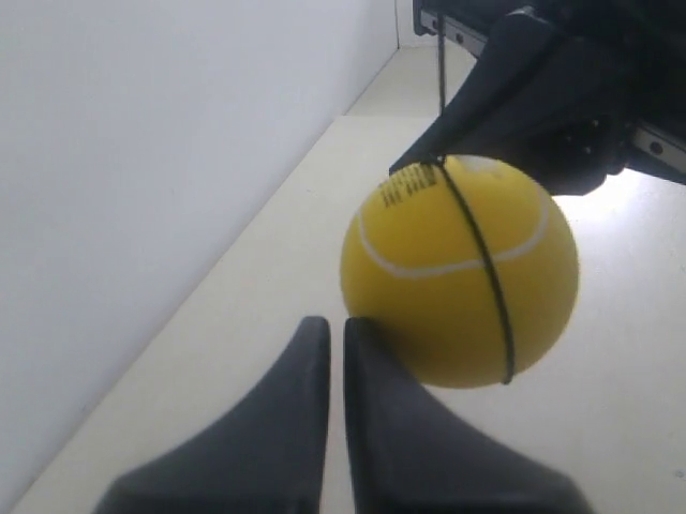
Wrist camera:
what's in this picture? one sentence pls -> A close view of a yellow ball with a dark cord over it, just past a pair of dark gripper fingers, against a pale background.
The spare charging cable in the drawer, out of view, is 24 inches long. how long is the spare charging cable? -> 24 inches
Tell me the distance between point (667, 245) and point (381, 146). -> 0.357 m
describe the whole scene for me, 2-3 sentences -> A yellow ball with a curved white line and some dark printed marks hangs in front of the camera, with a dark cord running over it. Two dark gripper fingers point up from the bottom edge, and a blurry black object sits behind the ball at the upper right. The background is a plain pale surface meeting a grey area on the left.
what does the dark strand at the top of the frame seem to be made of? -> Looks like cord or string
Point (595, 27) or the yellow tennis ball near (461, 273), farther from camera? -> point (595, 27)
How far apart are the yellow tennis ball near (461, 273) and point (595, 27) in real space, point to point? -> 0.087 m
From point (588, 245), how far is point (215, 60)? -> 0.363 m
